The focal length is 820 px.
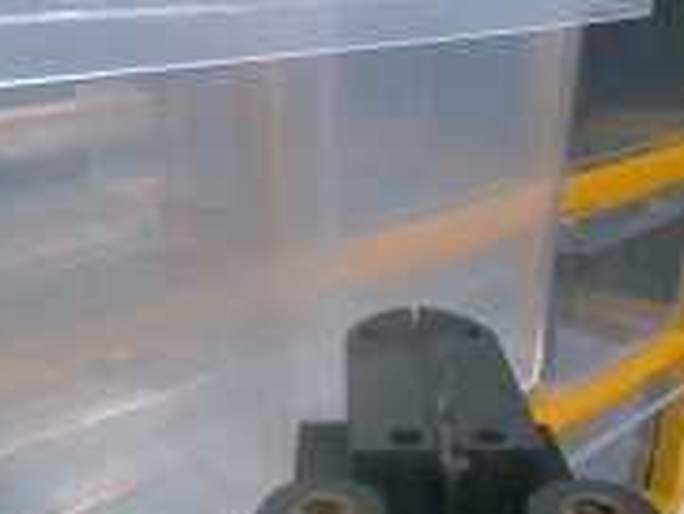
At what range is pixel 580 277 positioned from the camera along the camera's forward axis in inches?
13.09

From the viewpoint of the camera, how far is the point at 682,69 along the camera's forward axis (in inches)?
13.66

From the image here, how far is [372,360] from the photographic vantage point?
115 millimetres

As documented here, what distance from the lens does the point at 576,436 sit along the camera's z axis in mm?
347

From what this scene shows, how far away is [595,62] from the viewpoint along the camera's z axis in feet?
0.997

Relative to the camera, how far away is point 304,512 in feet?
0.244

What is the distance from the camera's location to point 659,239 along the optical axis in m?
0.372

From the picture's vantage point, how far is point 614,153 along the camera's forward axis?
32.9cm

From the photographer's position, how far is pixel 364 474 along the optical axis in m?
0.084

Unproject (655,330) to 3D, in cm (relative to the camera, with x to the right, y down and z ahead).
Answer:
(15.0, 3.6, 39.2)
